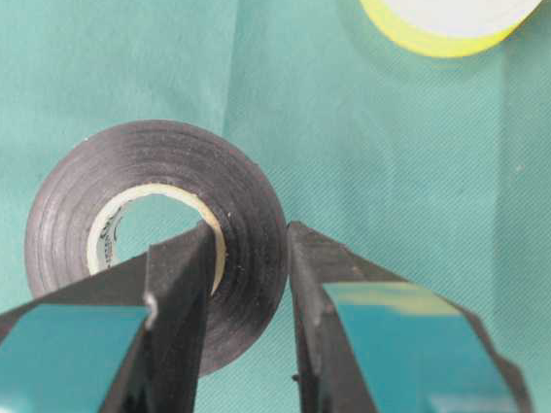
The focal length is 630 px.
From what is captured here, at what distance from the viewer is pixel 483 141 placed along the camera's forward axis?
0.25 m

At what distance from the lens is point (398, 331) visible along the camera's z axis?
8.5cm

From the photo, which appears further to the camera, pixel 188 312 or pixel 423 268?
pixel 423 268

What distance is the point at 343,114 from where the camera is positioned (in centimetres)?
24.8

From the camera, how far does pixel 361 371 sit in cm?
7.9

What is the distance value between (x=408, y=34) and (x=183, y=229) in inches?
4.42

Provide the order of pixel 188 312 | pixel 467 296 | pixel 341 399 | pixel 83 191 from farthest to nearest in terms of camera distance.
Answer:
1. pixel 467 296
2. pixel 83 191
3. pixel 188 312
4. pixel 341 399

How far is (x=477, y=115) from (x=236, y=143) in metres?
0.09

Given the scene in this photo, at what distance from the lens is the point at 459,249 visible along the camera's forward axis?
24.1 centimetres

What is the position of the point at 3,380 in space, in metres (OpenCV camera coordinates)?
(-0.033, 0.021, 0.077)

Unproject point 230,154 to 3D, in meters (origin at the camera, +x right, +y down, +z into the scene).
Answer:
(-0.011, -0.013, 0.163)

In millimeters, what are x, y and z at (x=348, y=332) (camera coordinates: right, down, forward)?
(10, 17, 86)

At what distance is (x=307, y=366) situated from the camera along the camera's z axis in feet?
0.40

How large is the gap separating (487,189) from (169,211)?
12.2 centimetres

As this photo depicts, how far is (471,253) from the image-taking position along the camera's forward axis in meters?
0.24

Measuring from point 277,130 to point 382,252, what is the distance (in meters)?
0.06

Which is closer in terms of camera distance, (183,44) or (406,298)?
(406,298)

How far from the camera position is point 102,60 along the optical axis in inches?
9.86

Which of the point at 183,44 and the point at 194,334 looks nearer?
the point at 194,334

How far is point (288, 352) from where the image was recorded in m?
0.24

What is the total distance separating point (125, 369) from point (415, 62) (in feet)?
0.66

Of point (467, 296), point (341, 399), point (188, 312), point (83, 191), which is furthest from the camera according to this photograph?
point (467, 296)

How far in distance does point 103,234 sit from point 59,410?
0.09 m
